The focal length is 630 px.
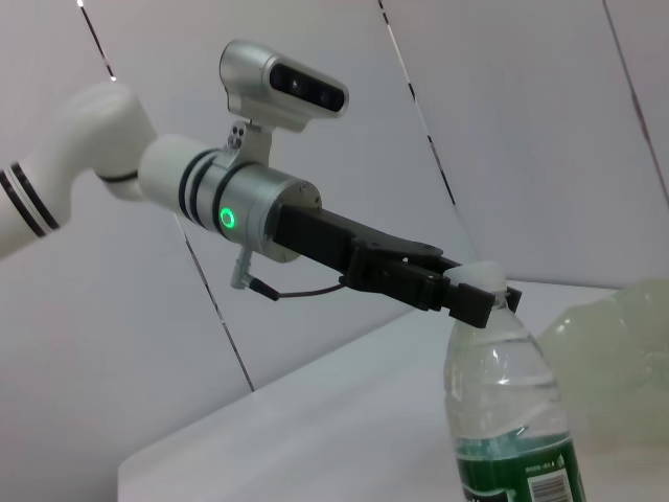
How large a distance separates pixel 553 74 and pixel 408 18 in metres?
0.289

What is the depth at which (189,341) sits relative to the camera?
0.902 m

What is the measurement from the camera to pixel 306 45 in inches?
36.38

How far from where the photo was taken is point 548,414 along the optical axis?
0.328 meters

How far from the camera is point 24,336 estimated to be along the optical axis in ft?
2.747

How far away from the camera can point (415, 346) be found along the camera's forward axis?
832 mm

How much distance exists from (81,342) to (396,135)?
21.36 inches

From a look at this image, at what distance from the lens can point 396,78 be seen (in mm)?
969

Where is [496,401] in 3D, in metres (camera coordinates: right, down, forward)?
(0.081, 0.078, 0.334)

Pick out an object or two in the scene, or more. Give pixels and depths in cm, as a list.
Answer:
- bottle (508, 417): 33.0 cm

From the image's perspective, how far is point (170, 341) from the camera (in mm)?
894

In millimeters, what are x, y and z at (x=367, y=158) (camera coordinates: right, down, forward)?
(39, -144, 965)

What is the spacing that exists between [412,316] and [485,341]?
631 mm

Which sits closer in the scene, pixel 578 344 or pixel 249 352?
pixel 578 344

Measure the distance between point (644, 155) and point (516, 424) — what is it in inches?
16.45

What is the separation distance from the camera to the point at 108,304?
2.843 ft

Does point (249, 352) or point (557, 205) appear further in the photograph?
point (249, 352)

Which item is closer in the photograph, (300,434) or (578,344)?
(578,344)
